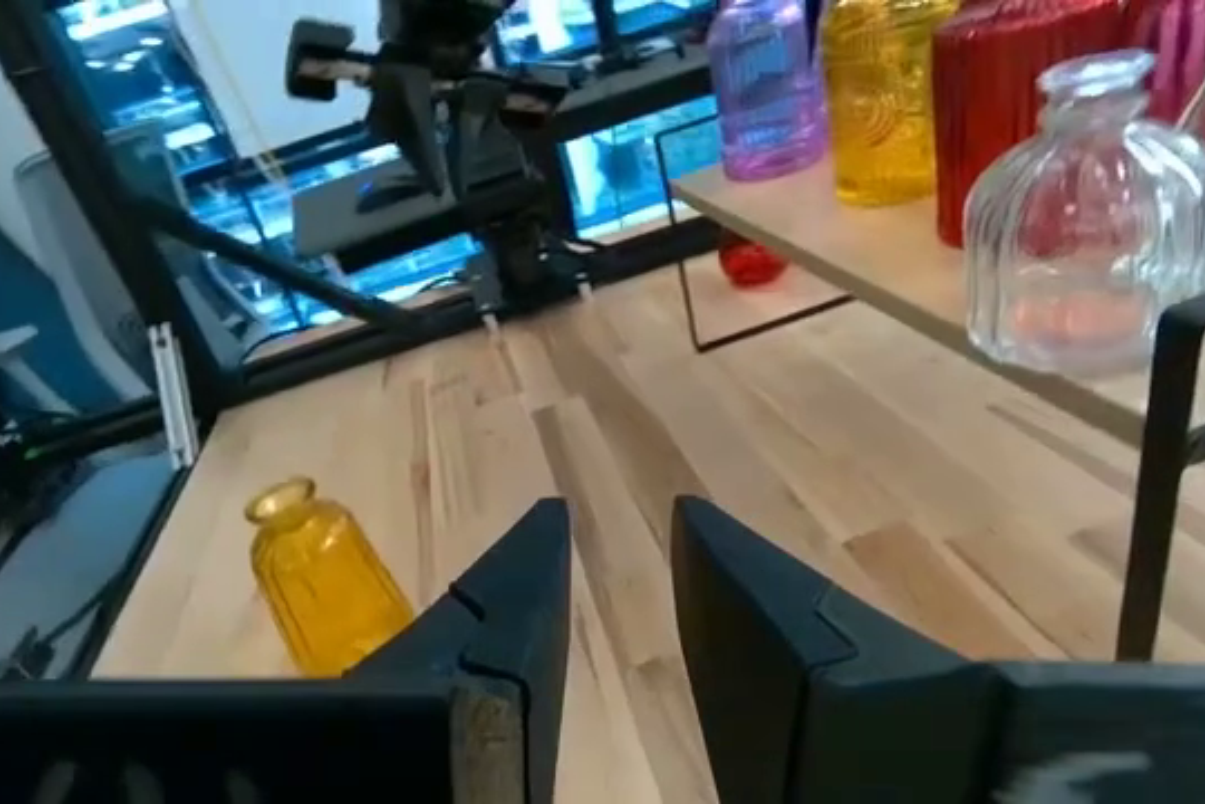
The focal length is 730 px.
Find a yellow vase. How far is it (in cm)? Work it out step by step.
Position in the image: (338, 601)
Endpoints: (269, 604), (367, 541)
Size in pixels = sqrt((367 - 269)^2 + (604 - 541)^2) = 117 px
Real size ≈ 5.6 cm
Distance = focal length * real size / size in pixels = 730 * 5.6 / 117 = 34.9 cm
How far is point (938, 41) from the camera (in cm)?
28.7
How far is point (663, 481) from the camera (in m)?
0.472
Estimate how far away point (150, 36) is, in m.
2.867
